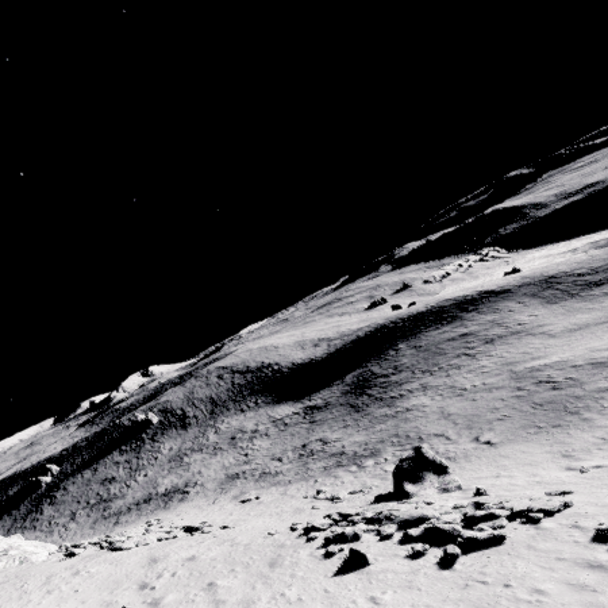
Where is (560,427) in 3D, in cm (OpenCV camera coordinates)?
(1457, 719, 2724)

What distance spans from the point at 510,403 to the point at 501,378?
20.9ft

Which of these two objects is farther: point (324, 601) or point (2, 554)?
point (2, 554)

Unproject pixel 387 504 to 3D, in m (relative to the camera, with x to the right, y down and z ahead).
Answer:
(3.59, 9.10, 20.39)

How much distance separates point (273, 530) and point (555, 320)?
44.2m

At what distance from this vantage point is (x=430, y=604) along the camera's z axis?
1026 cm

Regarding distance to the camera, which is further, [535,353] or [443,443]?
[535,353]

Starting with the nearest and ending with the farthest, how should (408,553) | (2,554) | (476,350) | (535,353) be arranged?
(408,553) → (2,554) → (535,353) → (476,350)

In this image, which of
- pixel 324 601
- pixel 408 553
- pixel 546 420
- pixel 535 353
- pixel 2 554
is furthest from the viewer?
pixel 535 353

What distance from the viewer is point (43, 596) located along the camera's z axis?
608 inches

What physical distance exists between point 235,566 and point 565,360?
108ft

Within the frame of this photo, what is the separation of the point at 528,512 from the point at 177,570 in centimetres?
1217

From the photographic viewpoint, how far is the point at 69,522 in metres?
62.3

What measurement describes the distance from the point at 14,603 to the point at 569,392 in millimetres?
32606

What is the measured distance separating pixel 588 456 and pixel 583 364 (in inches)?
568

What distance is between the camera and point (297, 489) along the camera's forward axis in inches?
1353

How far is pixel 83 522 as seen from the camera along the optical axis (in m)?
60.4

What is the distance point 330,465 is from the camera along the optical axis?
39.1 meters

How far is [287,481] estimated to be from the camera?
3999 cm

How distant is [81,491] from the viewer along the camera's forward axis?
72006 millimetres

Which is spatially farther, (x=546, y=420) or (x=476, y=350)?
(x=476, y=350)

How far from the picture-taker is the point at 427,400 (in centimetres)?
4344

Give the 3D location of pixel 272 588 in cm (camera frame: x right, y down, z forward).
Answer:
(-100, 824, 1268)
